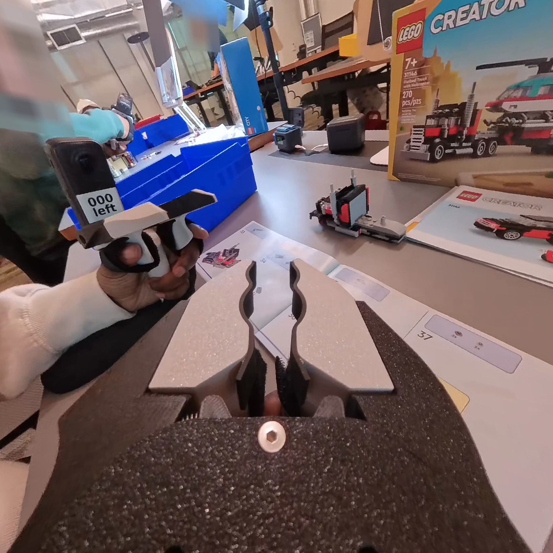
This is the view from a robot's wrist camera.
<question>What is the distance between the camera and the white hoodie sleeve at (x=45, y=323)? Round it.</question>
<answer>24 centimeters</answer>
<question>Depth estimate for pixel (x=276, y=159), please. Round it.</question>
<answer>62 centimeters</answer>
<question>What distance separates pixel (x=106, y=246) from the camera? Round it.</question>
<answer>20 centimeters</answer>
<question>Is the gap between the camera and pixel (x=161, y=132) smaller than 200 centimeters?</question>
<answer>yes</answer>
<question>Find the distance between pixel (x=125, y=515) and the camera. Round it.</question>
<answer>4 centimeters</answer>
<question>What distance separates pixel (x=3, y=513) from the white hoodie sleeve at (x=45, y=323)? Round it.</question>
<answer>15 centimeters</answer>
